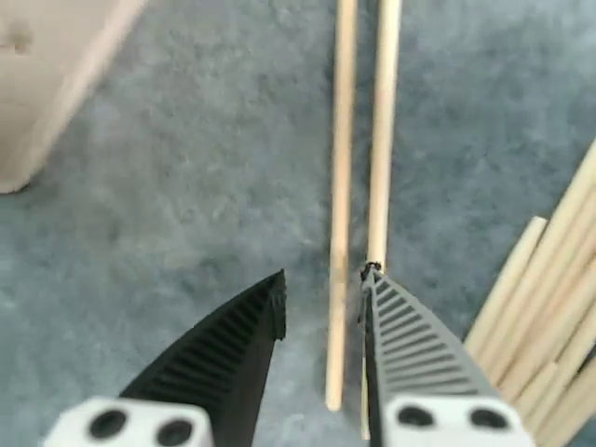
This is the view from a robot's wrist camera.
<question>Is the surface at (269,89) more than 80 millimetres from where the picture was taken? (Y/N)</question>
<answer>Y</answer>
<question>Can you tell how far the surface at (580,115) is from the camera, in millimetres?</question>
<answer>127 millimetres</answer>
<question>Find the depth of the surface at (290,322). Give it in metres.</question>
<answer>0.147 metres</answer>
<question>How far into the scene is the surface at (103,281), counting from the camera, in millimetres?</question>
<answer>152 millimetres</answer>
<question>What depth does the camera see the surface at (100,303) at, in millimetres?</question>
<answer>154 millimetres</answer>
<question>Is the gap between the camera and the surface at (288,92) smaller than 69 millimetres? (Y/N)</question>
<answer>N</answer>
